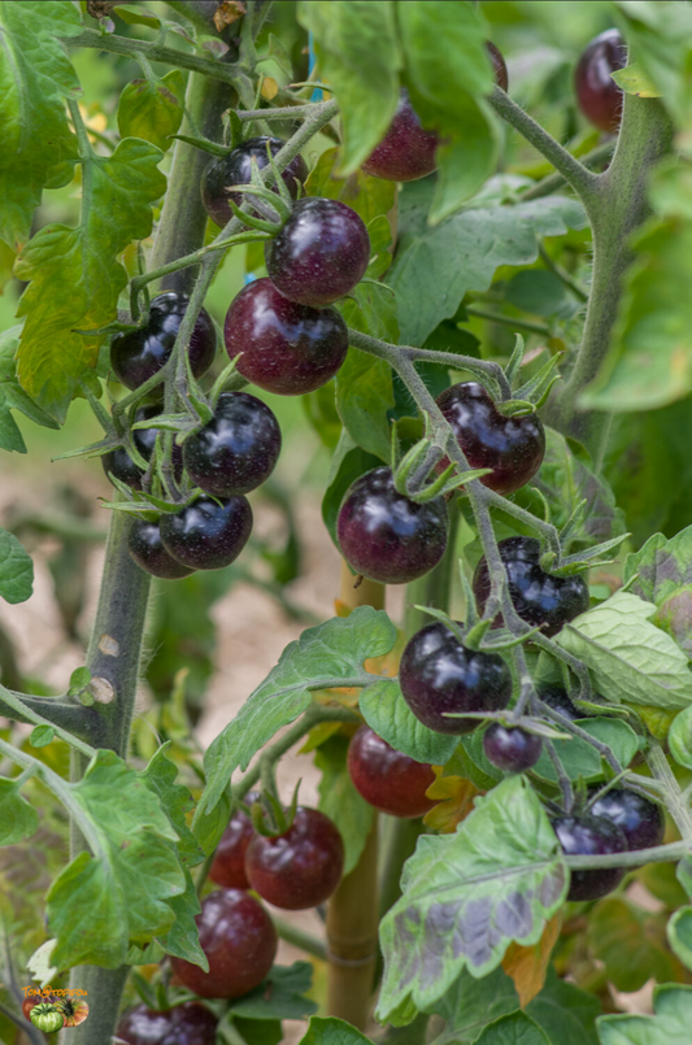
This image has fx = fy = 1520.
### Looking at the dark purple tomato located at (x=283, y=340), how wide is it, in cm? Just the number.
3.1

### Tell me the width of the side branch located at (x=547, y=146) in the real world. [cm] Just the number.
0.5

